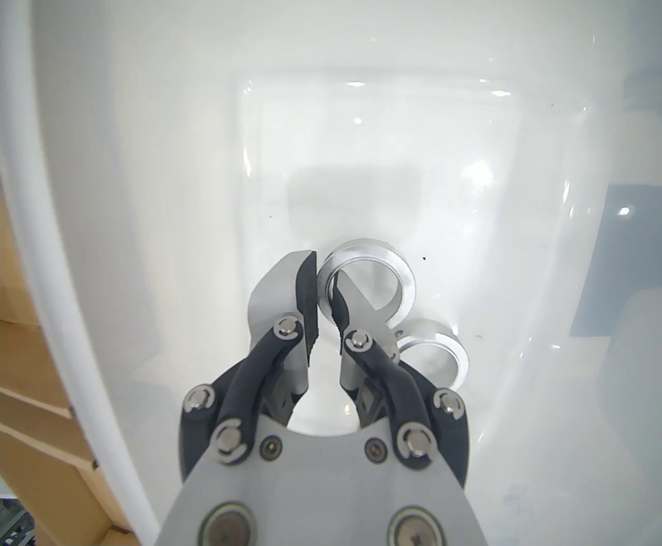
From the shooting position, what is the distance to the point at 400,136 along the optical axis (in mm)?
121

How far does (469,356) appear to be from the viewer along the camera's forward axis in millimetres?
152

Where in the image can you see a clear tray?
(249, 155)

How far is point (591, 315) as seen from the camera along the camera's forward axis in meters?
0.132

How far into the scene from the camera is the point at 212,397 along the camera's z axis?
71 millimetres

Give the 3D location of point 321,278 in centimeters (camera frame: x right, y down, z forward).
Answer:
(-0.1, 0.1, 12.8)

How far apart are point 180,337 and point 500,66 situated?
250 millimetres

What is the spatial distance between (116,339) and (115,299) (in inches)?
1.43

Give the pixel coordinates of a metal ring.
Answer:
(406, 290)

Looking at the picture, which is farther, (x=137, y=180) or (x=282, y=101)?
(x=137, y=180)

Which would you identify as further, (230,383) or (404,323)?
(404,323)

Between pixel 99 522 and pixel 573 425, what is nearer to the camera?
pixel 573 425

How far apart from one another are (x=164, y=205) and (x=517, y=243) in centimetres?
20.7

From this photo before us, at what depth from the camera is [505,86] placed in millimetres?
107

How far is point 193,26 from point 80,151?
10.3 cm

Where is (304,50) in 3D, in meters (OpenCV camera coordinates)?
(-0.009, -0.110, 0.116)

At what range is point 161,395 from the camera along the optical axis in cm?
20.6

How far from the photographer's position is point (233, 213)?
0.147 meters

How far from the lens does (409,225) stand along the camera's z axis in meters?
0.133
